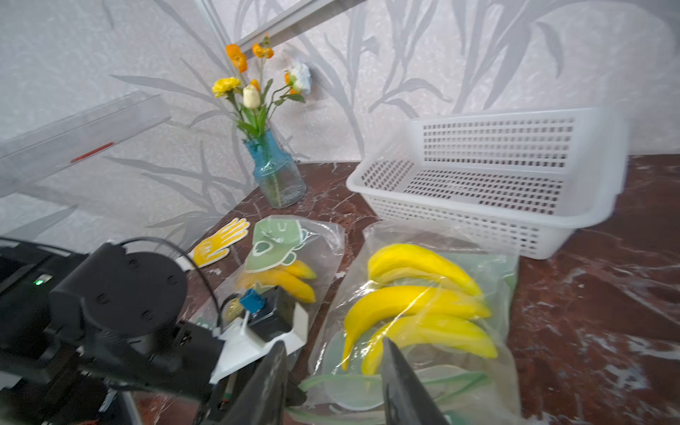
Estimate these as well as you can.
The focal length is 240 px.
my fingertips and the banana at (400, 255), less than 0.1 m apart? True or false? False
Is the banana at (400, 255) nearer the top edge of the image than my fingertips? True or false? True
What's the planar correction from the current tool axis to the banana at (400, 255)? Right by 0.094 m / down by 0.113 m
